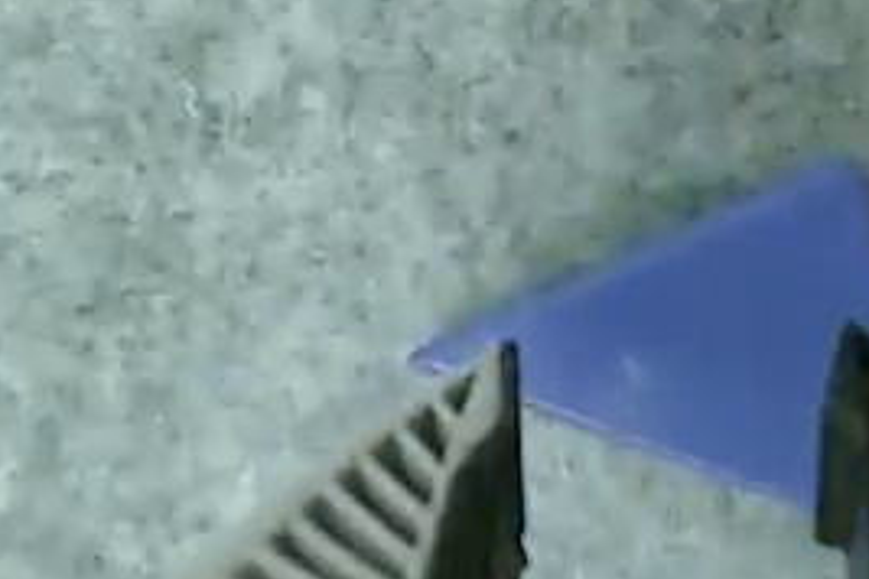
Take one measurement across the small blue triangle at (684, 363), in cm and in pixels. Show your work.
Physical size ≈ 2.4 cm
Endpoints: (633, 252), (739, 483)
Size in pixels = sqrt((739 - 633)^2 + (483 - 252)^2) = 254 px
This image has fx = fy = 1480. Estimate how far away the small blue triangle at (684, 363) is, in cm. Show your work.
Depth = focal length * physical size / size in pixels = 1480 * 2.4 / 254 = 14.0 cm
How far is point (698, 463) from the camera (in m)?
0.142
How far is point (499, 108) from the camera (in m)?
0.146
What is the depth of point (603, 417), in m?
0.142
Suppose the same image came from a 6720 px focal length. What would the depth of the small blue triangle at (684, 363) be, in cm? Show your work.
Depth = focal length * physical size / size in pixels = 6720 * 2.4 / 254 = 63.5 cm
